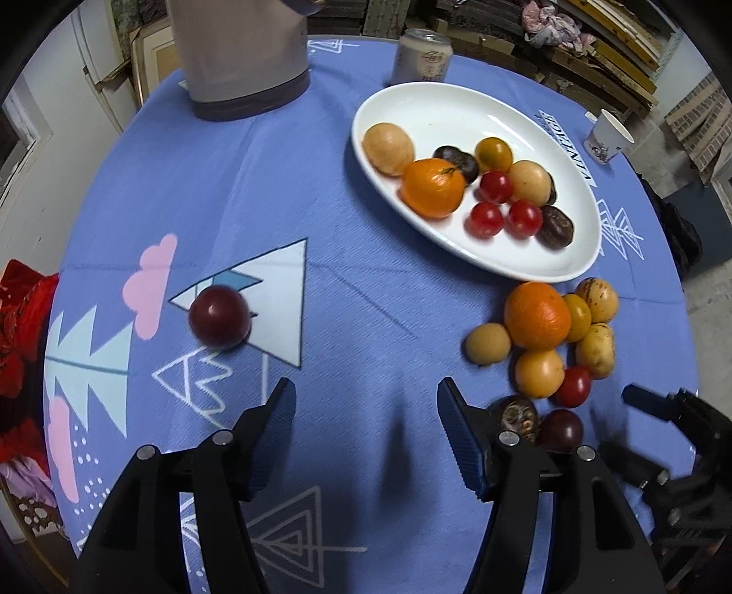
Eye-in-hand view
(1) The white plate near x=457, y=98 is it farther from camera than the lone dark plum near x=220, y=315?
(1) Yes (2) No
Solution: 1
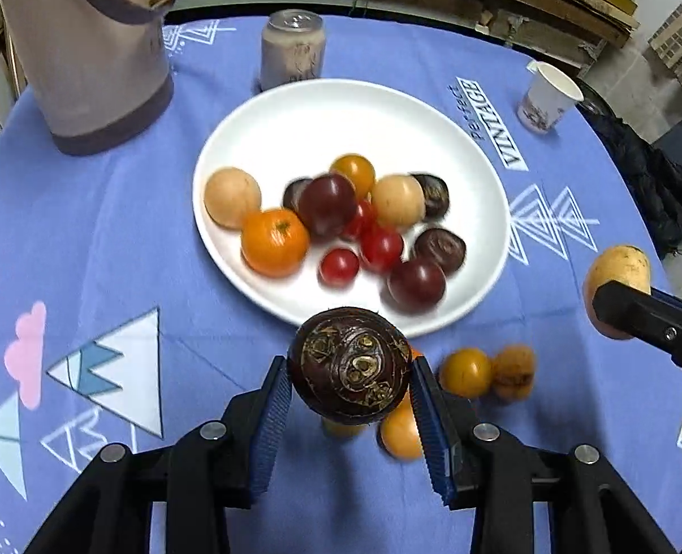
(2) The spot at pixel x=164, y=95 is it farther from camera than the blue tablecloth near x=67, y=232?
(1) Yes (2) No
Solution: 1
